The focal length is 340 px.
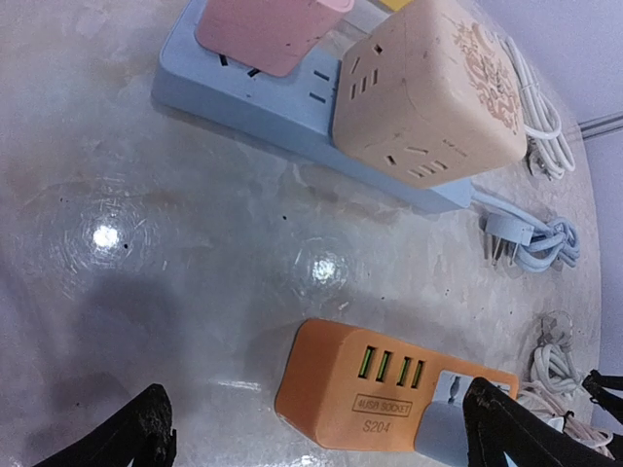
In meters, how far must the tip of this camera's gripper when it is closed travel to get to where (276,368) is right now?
0.05

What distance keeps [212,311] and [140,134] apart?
0.07 meters

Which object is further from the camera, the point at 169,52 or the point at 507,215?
the point at 507,215

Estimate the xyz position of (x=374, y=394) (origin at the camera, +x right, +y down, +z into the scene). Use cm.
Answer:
(2.4, 6.2, 12.3)

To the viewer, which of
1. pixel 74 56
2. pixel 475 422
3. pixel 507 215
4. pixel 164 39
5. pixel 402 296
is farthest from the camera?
pixel 507 215

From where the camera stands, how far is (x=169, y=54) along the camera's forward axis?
0.340 ft

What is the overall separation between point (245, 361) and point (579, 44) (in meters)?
0.62

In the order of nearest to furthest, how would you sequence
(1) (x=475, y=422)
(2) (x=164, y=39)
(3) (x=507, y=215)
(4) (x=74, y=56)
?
(1) (x=475, y=422), (4) (x=74, y=56), (2) (x=164, y=39), (3) (x=507, y=215)

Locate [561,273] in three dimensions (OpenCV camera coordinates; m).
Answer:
(0.295, 0.047, 0.333)

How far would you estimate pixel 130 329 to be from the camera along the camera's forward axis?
109 mm

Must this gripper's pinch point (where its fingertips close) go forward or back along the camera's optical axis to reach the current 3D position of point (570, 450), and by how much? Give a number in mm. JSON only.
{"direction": "back", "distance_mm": 46}

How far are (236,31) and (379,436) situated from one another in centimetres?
16.1

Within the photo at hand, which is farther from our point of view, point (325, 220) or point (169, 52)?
point (325, 220)

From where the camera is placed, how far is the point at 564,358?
269 mm

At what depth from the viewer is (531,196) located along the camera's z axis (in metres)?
0.30

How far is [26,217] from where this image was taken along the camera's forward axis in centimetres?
9.3

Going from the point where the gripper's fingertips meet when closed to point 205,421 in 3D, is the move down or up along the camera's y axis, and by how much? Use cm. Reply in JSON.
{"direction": "down", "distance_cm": 2.3}

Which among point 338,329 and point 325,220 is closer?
point 338,329

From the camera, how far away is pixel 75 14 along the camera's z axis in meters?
0.11

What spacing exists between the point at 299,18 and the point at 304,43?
0.01m

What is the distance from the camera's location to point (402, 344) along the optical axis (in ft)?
0.44

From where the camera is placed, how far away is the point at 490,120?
0.313ft

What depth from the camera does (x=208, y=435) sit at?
117 mm

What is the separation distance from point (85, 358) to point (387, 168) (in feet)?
0.45

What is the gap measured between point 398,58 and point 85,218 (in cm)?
12.3

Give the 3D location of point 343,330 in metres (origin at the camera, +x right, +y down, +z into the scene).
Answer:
(0.011, 0.036, 0.125)

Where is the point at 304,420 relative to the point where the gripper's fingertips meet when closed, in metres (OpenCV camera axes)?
(-0.004, 0.018, 0.020)
